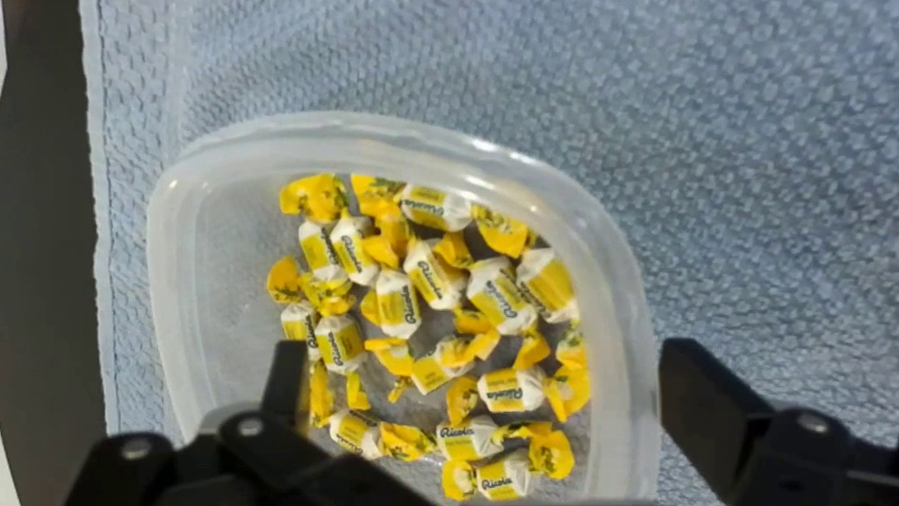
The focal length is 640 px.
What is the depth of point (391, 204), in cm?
22.0
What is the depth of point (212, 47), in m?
0.26
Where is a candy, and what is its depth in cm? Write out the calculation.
Position in the image: (493, 294)
Edges: (479, 262), (517, 333)
Apparent span = √((517 − 479)² + (333 − 262)²) = 81 px
Real span ≈ 2.6 cm
Distance = focal length × real span ÷ apparent span = 640 × 2.6 ÷ 81 = 20.5 cm
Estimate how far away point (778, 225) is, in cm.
17.1
